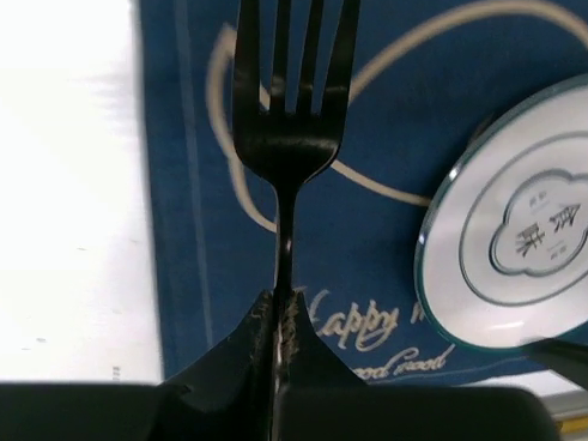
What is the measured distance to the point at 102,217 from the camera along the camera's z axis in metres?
0.226

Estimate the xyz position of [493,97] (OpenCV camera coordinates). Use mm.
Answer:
(101, -62, 238)

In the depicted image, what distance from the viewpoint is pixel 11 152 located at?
0.670 feet

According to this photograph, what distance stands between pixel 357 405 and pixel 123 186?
209 millimetres

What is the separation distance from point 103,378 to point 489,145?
249 millimetres

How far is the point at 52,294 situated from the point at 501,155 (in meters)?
0.244

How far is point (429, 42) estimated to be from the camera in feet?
0.717

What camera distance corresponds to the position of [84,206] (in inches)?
8.72

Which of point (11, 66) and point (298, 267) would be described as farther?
point (298, 267)

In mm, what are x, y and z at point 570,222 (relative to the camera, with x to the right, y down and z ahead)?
(171, 1, 286)

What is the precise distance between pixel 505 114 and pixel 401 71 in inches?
2.23

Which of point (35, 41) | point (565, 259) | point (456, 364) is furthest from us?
point (456, 364)

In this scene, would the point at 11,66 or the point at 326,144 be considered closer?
the point at 326,144

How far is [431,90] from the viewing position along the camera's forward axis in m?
0.230

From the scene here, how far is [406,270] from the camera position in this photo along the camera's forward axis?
0.914ft

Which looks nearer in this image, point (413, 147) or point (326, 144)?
point (326, 144)

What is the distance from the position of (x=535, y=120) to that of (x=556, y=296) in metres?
0.136

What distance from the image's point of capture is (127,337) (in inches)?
10.26

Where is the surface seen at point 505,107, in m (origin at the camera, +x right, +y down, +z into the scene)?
(0.109, -0.058, 0.242)

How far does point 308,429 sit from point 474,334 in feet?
0.983

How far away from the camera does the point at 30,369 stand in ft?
0.843

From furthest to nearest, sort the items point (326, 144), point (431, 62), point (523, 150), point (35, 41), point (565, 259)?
point (565, 259)
point (523, 150)
point (431, 62)
point (35, 41)
point (326, 144)

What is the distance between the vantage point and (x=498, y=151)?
24.4 centimetres
